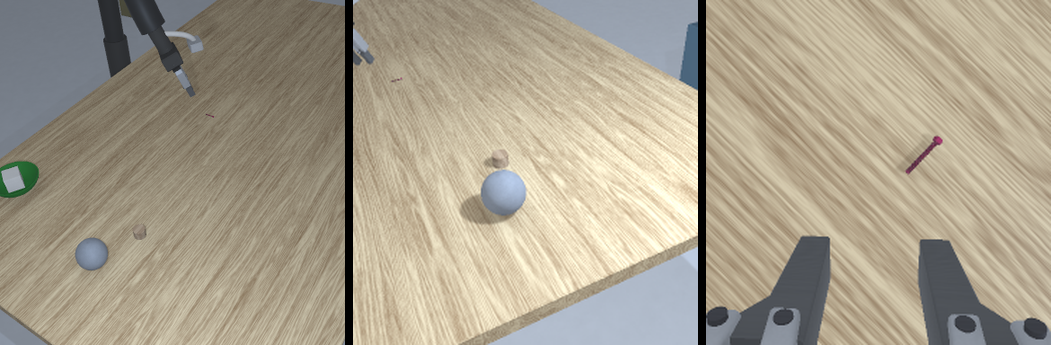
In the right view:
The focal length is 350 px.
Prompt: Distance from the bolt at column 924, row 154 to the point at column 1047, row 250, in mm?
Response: Around 87 mm, point to point.

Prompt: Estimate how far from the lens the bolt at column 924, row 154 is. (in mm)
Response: About 191 mm from the camera.

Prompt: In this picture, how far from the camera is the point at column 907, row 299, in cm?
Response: The camera is 18.9 cm from the point at column 907, row 299.

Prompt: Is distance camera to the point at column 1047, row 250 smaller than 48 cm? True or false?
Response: true

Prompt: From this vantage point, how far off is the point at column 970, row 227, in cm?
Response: Estimated at 19.7 cm.

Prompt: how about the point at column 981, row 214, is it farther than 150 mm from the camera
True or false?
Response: true

